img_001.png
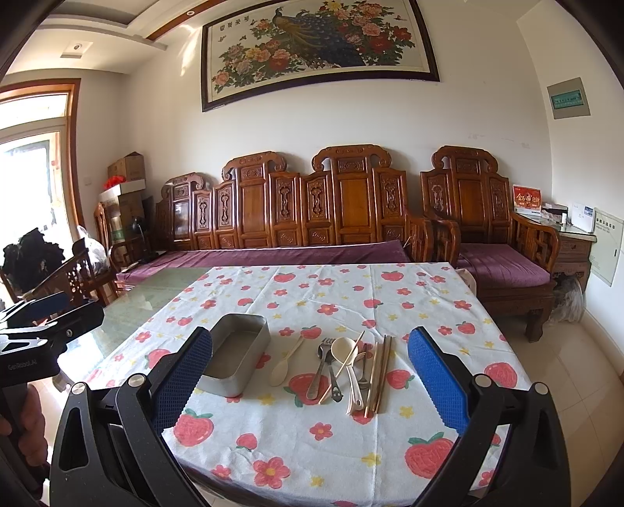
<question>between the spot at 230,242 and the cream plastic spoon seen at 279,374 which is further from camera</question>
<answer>the spot at 230,242</answer>
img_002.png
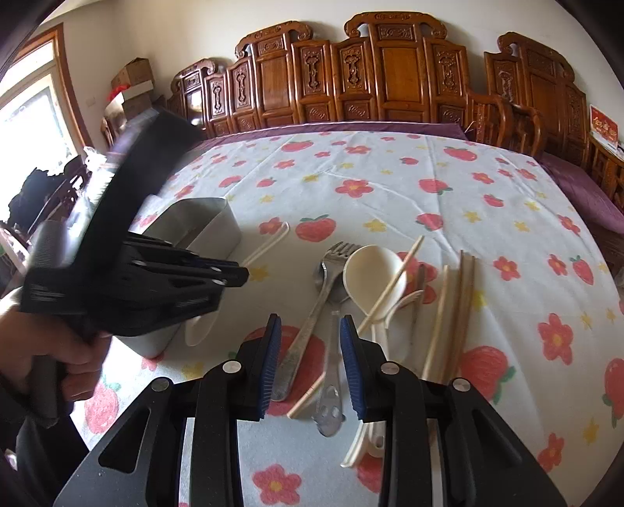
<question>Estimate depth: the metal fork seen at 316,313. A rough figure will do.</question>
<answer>0.21 meters</answer>
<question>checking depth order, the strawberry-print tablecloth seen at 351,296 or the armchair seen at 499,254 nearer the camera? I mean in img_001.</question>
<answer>the strawberry-print tablecloth</answer>
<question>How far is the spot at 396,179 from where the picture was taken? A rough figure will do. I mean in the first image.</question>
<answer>1.41 meters</answer>
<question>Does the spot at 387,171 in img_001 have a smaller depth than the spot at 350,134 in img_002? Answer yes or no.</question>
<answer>no</answer>
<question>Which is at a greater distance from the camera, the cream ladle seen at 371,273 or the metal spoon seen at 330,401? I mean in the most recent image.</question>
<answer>the cream ladle</answer>
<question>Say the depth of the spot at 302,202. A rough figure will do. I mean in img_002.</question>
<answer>0.34 meters</answer>
